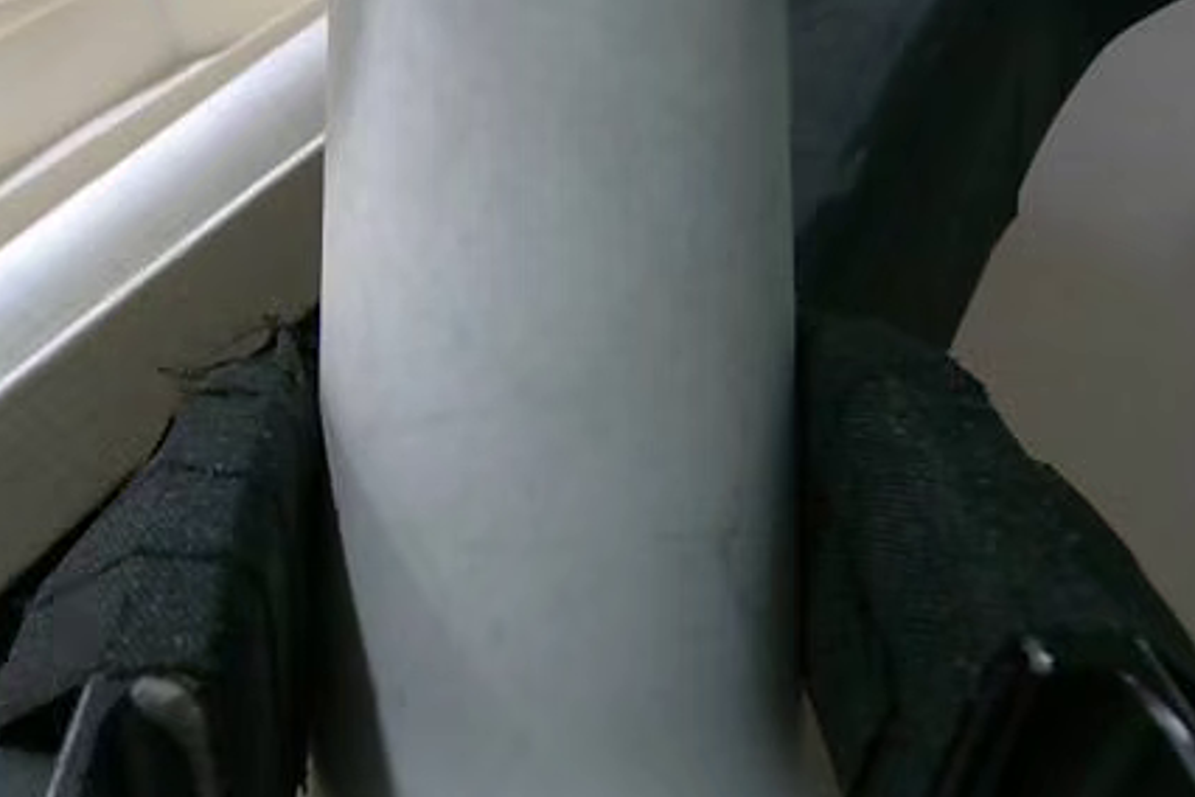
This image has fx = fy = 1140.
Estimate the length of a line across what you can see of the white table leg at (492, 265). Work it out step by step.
Physical size ≈ 3.5 cm
Edges: (324, 278), (791, 244)
Apparent size = √((791 − 324)² + (278 − 244)²) = 468 px
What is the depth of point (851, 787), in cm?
7.1
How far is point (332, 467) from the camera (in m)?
0.085
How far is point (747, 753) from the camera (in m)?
0.077
